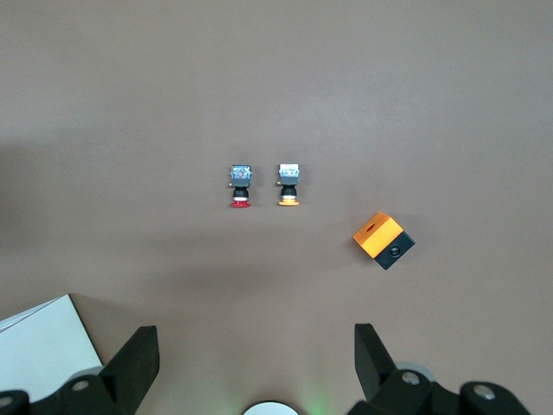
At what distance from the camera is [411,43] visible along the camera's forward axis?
602 millimetres

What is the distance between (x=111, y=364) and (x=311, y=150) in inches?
21.85

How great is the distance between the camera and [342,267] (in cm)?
66.2

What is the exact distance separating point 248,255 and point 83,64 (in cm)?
47.5

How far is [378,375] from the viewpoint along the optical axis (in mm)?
114

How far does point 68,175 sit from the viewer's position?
649mm

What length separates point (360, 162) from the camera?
2.078 feet

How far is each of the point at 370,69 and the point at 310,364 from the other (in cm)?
59.2

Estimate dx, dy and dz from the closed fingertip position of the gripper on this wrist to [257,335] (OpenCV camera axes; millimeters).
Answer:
(-31, 199, 520)

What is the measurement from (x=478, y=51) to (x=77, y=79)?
74.2cm

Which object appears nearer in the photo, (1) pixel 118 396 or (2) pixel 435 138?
(1) pixel 118 396

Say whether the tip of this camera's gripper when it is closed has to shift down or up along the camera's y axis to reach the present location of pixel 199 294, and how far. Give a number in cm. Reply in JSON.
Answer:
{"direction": "down", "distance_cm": 11.3}

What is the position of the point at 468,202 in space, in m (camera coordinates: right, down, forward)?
(0.366, -0.012, 0.639)

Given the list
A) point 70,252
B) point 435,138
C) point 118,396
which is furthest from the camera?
point 70,252

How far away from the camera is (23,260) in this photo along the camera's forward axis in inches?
26.46

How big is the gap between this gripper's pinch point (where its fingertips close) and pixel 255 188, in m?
0.49

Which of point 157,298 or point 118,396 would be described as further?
point 157,298

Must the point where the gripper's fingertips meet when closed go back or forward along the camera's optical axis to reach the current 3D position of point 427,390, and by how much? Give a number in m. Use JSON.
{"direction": "back", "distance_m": 0.065}

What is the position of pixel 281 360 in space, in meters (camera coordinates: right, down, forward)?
(0.006, 0.314, 0.691)

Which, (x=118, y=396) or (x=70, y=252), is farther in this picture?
(x=70, y=252)

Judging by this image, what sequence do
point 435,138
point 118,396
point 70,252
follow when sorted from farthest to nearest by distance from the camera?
point 70,252 > point 435,138 > point 118,396

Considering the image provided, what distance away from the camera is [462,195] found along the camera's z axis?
637 mm

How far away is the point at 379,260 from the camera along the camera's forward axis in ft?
1.91

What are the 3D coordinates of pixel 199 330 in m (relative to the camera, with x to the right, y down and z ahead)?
(-0.163, 0.250, 0.685)

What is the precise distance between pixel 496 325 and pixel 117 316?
2.539ft

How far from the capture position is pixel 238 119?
627mm

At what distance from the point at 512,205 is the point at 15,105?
0.97 metres
